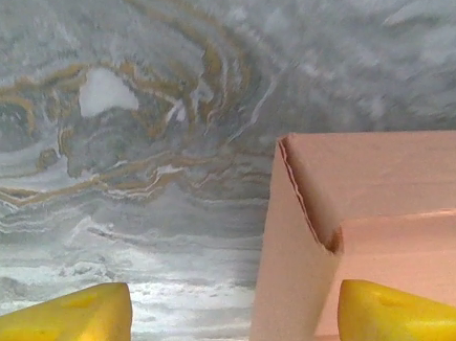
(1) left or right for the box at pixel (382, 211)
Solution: right
